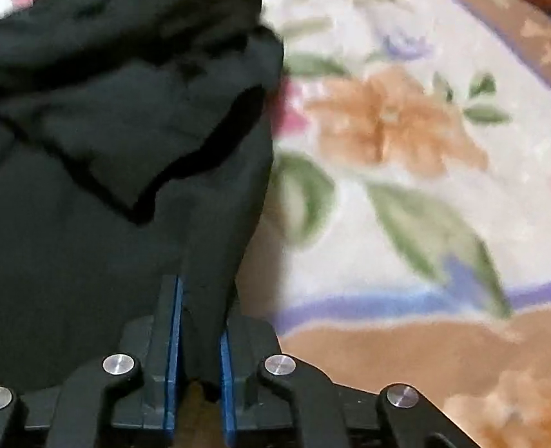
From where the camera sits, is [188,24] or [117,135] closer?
[117,135]

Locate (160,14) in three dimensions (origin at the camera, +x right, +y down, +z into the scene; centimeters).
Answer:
(-9.9, -19.2, 32.0)

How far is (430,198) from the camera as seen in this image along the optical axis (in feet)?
0.791

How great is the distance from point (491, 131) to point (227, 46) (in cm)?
25.2

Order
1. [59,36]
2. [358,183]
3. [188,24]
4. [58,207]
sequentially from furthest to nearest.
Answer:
[188,24] → [59,36] → [358,183] → [58,207]

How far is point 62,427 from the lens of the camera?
2.14 inches

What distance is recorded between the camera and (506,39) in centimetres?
41.5

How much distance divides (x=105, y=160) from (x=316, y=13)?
385mm

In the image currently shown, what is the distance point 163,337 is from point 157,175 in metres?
0.123

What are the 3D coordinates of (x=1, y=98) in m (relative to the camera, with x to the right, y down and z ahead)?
(-0.211, -0.096, 0.248)

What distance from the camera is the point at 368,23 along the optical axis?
452 millimetres

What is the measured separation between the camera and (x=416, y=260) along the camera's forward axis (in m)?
0.201

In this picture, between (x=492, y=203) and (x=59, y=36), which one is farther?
(x=59, y=36)

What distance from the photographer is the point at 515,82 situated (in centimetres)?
35.7

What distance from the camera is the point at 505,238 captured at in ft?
0.718

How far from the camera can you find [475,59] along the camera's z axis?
0.392 metres

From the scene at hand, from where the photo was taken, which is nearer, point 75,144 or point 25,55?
point 75,144

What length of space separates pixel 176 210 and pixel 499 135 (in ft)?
0.899

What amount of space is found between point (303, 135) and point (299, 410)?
8.83 inches

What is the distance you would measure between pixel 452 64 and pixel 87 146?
1.237ft

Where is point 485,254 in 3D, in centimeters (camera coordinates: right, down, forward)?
(12.2, 1.9, 20.8)

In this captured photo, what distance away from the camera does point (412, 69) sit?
0.374 metres

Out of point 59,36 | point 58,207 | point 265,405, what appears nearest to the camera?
point 265,405
